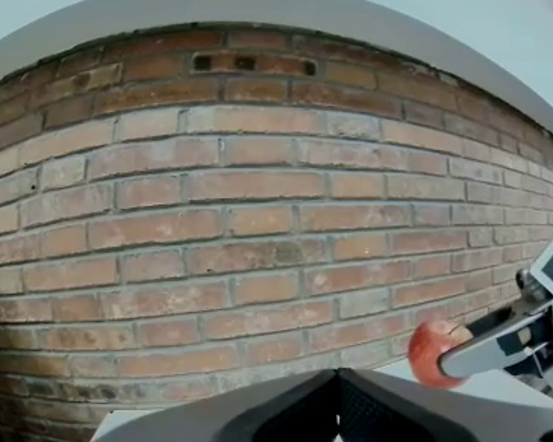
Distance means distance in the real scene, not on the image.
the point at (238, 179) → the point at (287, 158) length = 8.9 cm.
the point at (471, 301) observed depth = 43.1 cm.
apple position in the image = (432, 351)
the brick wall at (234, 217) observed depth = 38.9 cm.
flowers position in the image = Not found.
